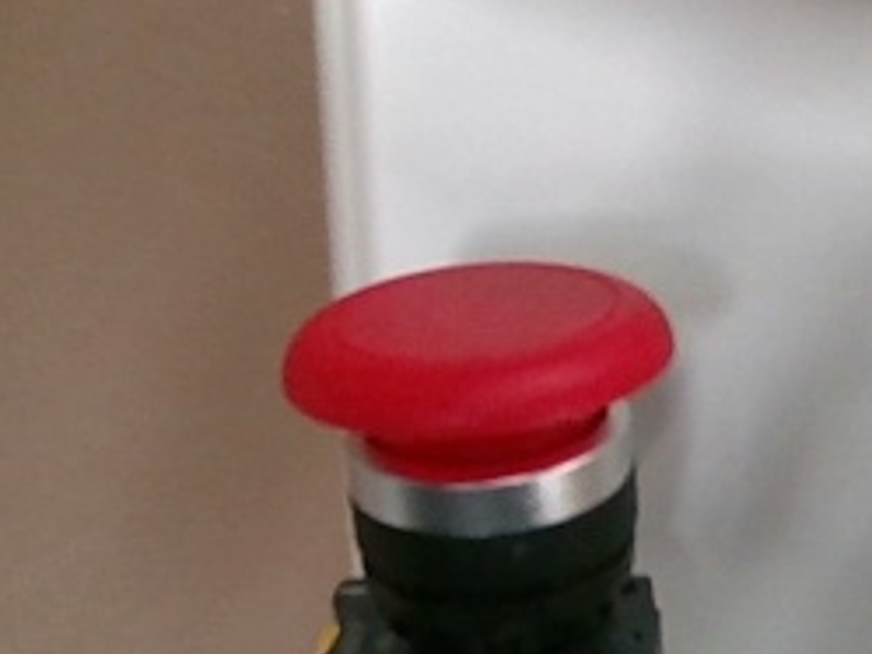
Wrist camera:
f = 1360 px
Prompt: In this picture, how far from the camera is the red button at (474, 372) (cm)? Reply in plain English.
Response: The camera's distance to the red button at (474, 372) comes out to 12.6 cm.

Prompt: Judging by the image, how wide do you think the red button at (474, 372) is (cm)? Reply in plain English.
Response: The red button at (474, 372) is approximately 3.7 cm in width.

